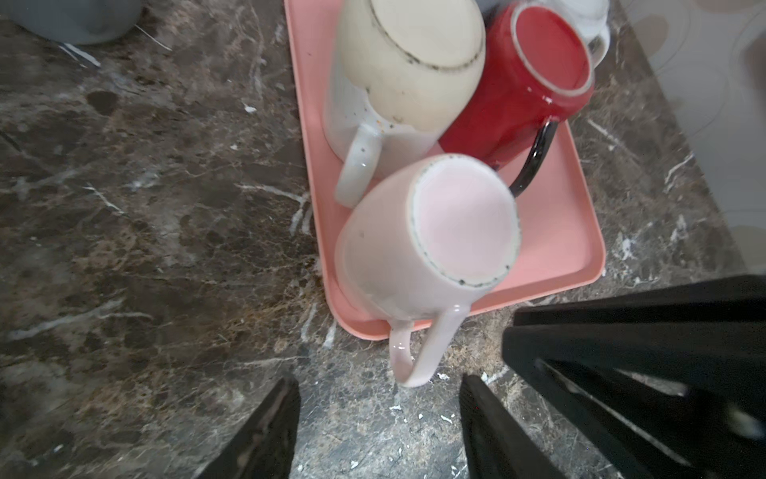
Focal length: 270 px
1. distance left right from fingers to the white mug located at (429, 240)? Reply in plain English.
Maybe 2.0 centimetres to the right.
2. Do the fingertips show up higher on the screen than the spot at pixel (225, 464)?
Yes.
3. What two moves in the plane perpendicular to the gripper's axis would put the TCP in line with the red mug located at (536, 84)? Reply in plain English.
To line the gripper up with the red mug located at (536, 84) in its own frame, it should move 9.8 centimetres to the right and 9.4 centimetres up.
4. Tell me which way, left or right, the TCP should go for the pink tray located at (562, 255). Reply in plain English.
For the pink tray located at (562, 255), it's right.
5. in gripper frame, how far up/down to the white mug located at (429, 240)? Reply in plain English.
The gripper's vertical error to the white mug located at (429, 240), expressed in its own frame, is 4.3 centimetres up.
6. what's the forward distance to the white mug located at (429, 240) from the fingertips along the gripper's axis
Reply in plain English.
Roughly 2.8 centimetres ahead of the tips.
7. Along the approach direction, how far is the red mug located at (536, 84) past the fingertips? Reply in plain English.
12.5 centimetres or so.
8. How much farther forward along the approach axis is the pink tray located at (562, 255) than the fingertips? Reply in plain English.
15.9 centimetres from the fingertips.
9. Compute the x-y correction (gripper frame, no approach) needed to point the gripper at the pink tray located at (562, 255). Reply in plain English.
You'd move 17.8 centimetres to the right and 3.9 centimetres down.
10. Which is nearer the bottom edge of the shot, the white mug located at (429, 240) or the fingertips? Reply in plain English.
The fingertips are closer to the bottom edge than the white mug located at (429, 240).
